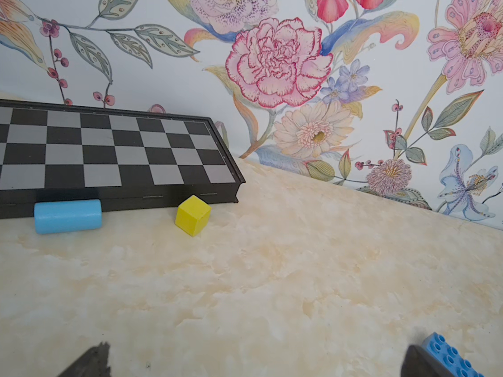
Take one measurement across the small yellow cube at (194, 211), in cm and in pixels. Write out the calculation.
Real size ~ 4.0 cm
Edge pixels: (182, 229), (202, 201)
Size in the image = sqrt((202 - 182)**2 + (229 - 201)**2) = 34 px
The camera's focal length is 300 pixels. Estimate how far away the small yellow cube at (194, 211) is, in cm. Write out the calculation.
Depth = focal length * real size / size in the image = 300 * 4.0 / 34 = 35.3 cm
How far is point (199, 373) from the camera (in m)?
0.257
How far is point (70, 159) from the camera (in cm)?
33.5
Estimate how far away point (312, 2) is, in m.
0.414
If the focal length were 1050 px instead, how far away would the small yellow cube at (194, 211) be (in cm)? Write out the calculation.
Depth = focal length * real size / size in the image = 1050 * 4.0 / 34 = 123.5 cm
